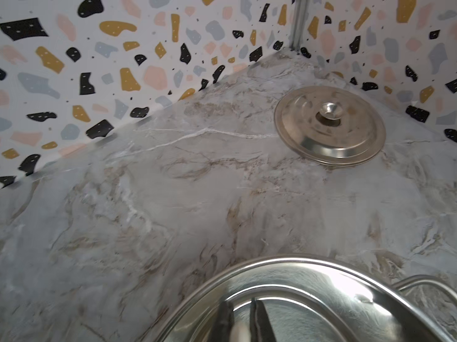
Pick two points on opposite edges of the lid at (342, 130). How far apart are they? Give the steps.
Real size ≈ 25.9 cm
Edge pixels: (277, 105), (382, 145)
Size in pixels = √((382 − 277)² + (145 − 105)²) = 112 px
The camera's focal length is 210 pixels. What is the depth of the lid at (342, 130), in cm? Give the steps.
Distance = focal length × real size ÷ size in pixels = 210 × 25.9 ÷ 112 = 48.6 cm
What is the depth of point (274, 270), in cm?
18.2
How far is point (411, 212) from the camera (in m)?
0.393
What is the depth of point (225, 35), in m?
0.547
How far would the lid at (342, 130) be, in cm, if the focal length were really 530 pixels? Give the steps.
Distance = focal length × real size ÷ size in pixels = 530 × 25.9 ÷ 112 = 122.6 cm
